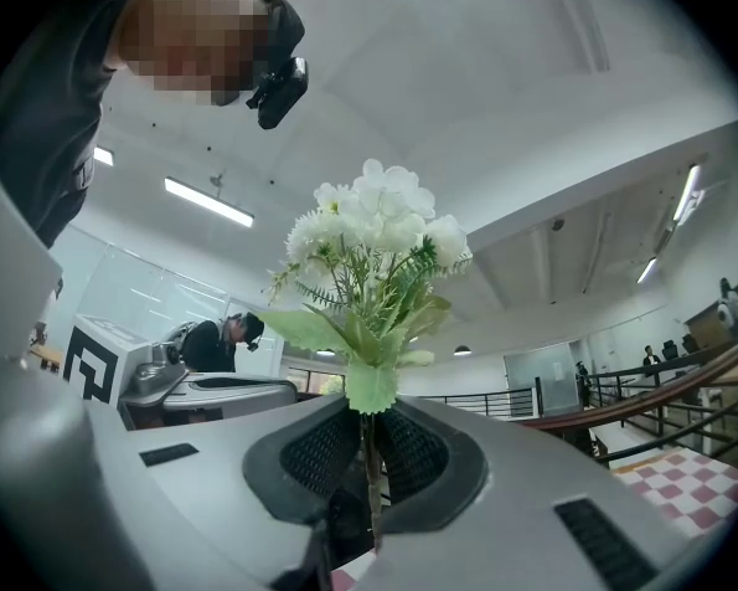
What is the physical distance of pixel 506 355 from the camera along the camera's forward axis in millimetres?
4390

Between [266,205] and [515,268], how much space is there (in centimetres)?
454.8

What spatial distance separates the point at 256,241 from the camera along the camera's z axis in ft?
9.140

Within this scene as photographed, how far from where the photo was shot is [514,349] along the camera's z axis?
4.186m

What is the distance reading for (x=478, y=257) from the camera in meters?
3.028

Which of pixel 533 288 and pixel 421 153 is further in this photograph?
pixel 533 288

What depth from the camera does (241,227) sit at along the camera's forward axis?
2.569 metres

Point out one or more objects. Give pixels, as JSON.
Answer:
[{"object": "blooms", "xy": [372, 240]}, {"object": "stem", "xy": [370, 461]}]

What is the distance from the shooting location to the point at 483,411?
427.1 centimetres

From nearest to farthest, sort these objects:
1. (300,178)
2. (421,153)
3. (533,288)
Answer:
1. (421,153)
2. (300,178)
3. (533,288)

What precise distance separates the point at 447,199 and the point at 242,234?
2950 millimetres

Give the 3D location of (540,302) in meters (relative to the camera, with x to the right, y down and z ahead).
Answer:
(4.584, 0.155, 3.970)

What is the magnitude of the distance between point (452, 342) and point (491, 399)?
2.037 m

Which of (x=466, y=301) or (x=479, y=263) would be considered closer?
(x=479, y=263)

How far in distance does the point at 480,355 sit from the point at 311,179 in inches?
228.68

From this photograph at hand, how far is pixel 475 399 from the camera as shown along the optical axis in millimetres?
4517

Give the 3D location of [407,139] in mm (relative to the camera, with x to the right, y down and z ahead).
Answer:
(421, -1721, 1705)

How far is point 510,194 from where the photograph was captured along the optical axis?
95.0 cm
